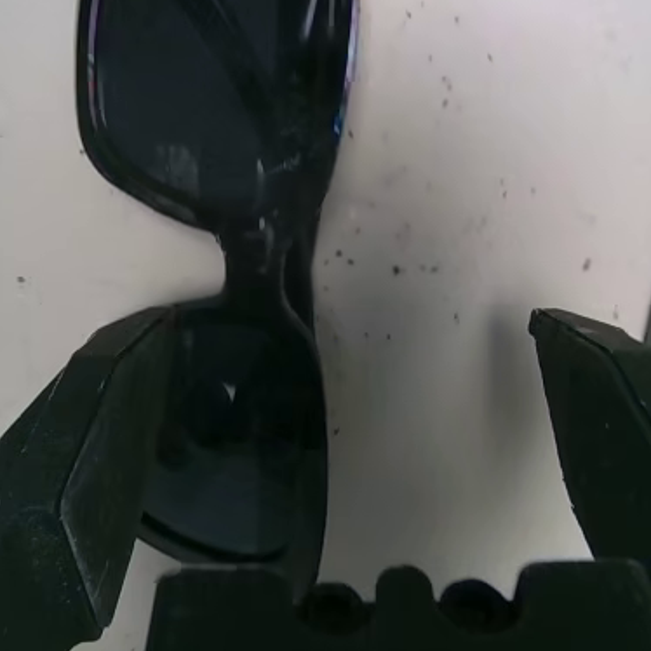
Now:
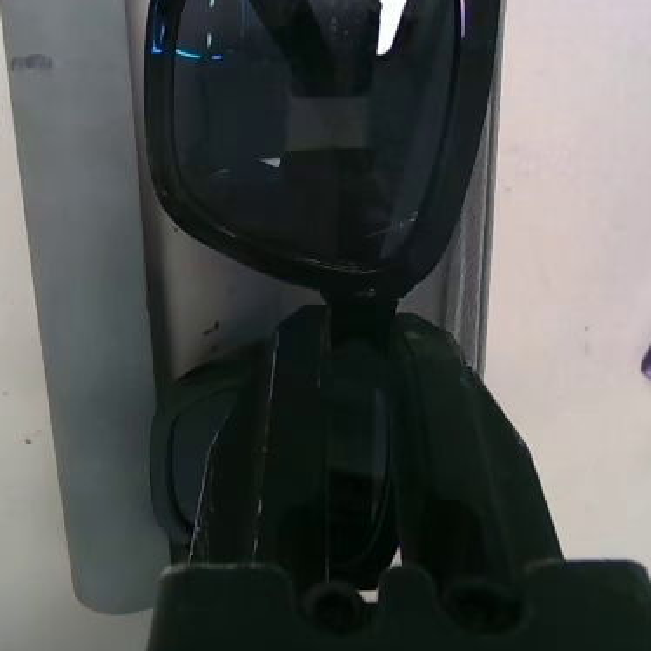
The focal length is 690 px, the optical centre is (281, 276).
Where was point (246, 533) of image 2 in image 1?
on the gripper
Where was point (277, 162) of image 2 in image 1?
moved
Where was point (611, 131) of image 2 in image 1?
out of view
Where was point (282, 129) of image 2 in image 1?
moved
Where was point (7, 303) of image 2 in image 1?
[636, 199]
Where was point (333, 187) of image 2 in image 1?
moved
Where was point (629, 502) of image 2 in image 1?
out of view
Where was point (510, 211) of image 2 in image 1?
out of view
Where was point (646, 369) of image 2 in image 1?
out of view
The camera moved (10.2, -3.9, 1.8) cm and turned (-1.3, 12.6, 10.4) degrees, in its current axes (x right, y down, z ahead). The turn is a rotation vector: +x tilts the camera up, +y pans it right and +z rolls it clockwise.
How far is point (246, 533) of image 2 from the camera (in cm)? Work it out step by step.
In image 1: it moves with the camera, so can't triangulate
Depth by eye: about 7.7 cm
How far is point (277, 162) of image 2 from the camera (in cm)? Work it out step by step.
In image 1: it moved, so can't triangulate
Depth by eye: about 11.3 cm
